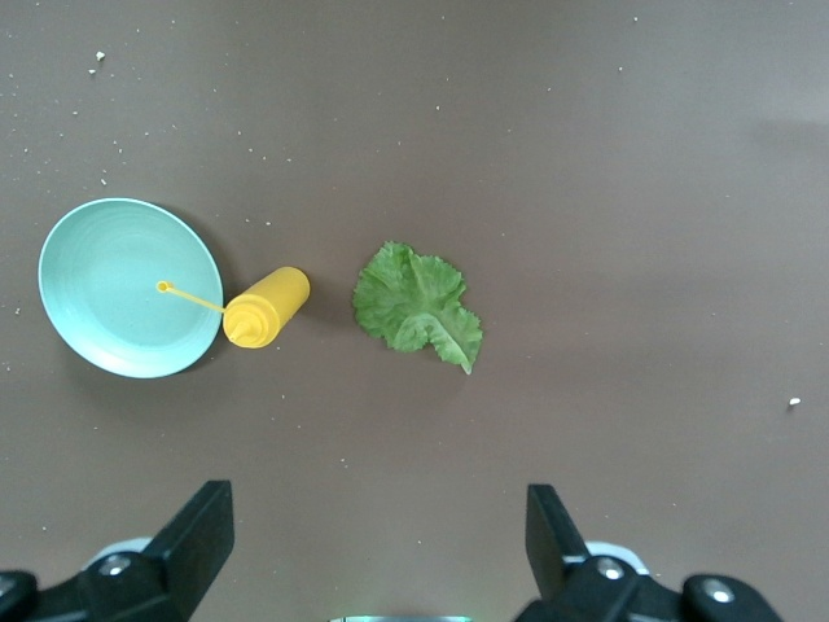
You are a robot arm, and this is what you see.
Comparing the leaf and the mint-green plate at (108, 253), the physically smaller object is the leaf.
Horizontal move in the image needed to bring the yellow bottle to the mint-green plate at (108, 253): left.
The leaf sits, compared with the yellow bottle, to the right in the photo.
